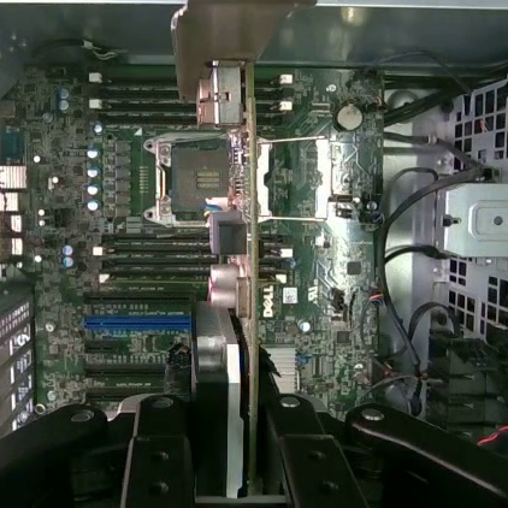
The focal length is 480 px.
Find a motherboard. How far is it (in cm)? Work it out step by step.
Pixel: (128, 183)
Endpoints: (5, 235), (372, 242)
Apparent span = √((372 - 5)² + (242 - 235)²) = 367 px
Real span ≈ 29.4 cm
Depth = focal length · real span / apparent span = 480 · 29.4 / 367 = 38.5 cm
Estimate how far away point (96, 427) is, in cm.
9.6
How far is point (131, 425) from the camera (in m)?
0.10
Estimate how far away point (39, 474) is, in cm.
8.7
